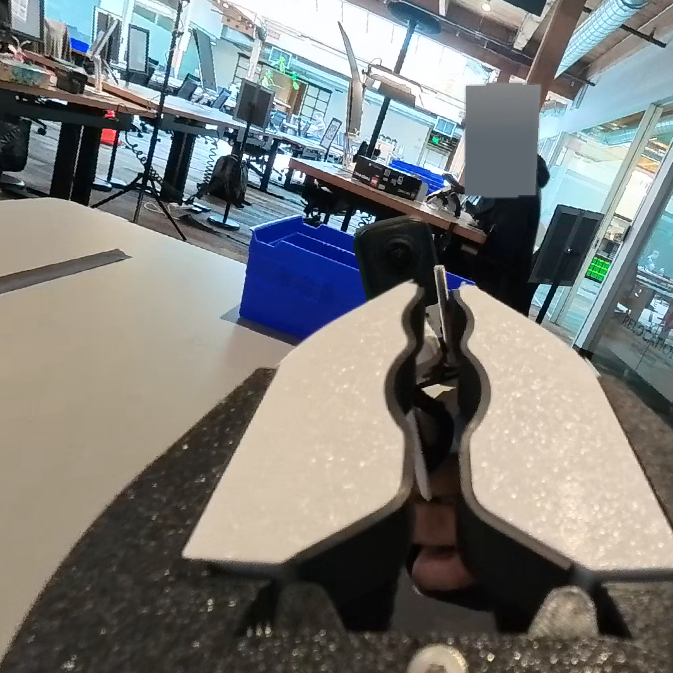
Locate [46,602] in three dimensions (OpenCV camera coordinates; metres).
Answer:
(-0.032, 0.031, 0.069)

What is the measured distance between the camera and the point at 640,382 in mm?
3351

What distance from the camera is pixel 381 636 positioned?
5.3 centimetres

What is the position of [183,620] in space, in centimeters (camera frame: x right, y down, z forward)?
(-1.6, 3.2, 6.2)

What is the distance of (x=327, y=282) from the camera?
0.571 metres

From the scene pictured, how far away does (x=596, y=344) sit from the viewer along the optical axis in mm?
4094

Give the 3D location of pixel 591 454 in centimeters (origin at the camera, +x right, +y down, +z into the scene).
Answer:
(4.0, 1.8, 7.2)

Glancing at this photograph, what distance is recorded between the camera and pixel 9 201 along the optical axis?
74.6 centimetres

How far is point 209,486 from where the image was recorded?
7.8cm

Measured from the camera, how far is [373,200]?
5.936ft

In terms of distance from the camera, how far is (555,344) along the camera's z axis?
3.77 inches

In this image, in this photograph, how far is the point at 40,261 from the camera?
597mm
